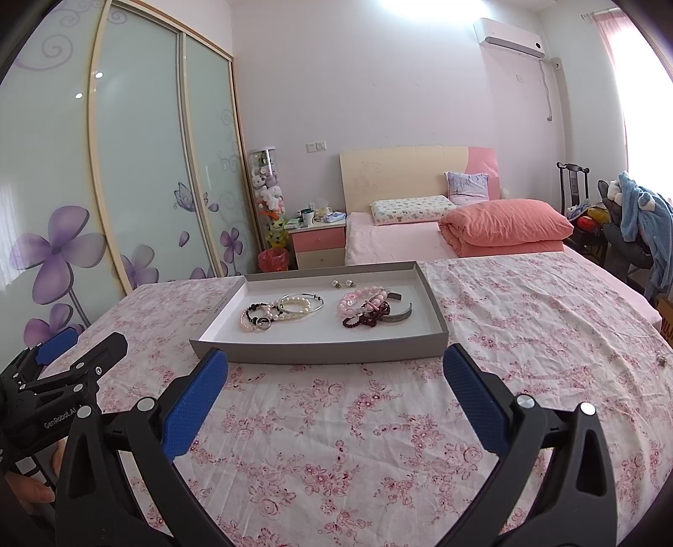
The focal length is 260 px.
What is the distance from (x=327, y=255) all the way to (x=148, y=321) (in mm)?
1757

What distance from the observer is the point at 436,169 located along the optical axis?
2043 mm

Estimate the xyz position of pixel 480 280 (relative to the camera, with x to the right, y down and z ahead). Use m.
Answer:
(0.259, 0.012, 0.413)

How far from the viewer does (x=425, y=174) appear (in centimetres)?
206.8

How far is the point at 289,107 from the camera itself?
1.974 metres

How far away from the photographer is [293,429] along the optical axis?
21.0 centimetres

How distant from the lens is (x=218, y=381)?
0.090 m

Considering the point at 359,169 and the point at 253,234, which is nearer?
the point at 359,169

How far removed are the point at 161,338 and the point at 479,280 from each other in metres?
0.568

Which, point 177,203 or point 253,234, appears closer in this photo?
point 177,203

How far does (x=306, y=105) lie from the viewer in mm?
1964

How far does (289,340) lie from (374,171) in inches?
80.90

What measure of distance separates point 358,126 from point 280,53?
1.080 meters

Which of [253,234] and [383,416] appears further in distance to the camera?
[253,234]

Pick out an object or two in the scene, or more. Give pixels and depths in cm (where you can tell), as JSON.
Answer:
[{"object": "floral tablecloth", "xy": [526, 320], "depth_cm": 28.9}, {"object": "grey tray", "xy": [319, 351], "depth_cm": 27.7}, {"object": "pearl bangle", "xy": [302, 304]}]

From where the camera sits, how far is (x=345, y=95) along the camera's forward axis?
190.5 cm

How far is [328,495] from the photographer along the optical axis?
145mm

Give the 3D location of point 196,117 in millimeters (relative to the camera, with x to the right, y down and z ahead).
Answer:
(-974, -1087, 1375)
